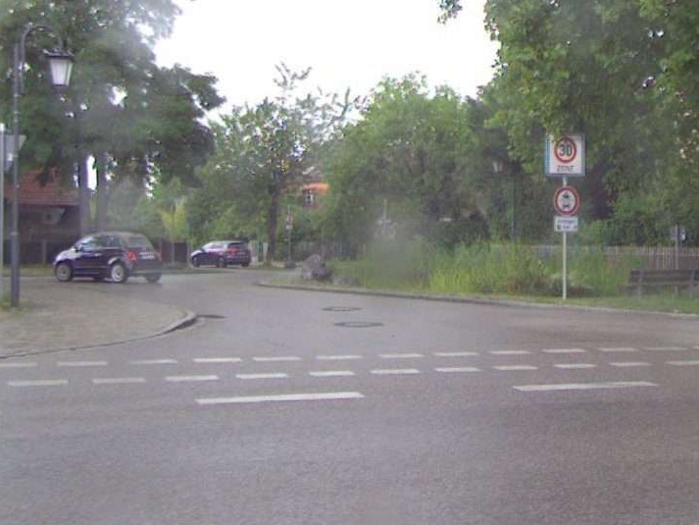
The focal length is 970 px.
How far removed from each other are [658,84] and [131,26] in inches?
1071

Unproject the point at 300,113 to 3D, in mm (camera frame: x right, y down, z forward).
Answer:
(-2261, -6681, 44856)

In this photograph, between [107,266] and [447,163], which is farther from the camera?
[447,163]

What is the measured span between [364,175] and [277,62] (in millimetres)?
12020

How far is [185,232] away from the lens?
7252cm

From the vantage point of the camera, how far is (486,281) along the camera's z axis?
75.6ft

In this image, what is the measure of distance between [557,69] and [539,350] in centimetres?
771

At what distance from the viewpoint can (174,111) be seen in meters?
36.4

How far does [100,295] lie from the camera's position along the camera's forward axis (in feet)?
58.9

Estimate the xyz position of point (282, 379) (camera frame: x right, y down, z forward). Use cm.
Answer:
(-60, 101, 884)

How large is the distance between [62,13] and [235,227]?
29.8 meters

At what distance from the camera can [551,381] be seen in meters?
9.01

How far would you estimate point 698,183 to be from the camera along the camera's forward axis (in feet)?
80.4

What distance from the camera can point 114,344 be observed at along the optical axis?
437 inches

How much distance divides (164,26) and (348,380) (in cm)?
3411

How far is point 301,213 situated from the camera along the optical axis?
6144cm

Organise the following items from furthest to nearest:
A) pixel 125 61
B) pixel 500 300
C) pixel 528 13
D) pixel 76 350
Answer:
1. pixel 125 61
2. pixel 500 300
3. pixel 528 13
4. pixel 76 350

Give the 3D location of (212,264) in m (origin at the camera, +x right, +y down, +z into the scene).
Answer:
(-5.67, 0.06, 40.45)

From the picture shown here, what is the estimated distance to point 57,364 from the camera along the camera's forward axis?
9.53m

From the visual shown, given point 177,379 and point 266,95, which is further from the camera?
point 266,95

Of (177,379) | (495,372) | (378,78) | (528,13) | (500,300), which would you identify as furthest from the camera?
(378,78)

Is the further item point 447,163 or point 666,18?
point 447,163

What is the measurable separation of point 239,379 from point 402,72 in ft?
154
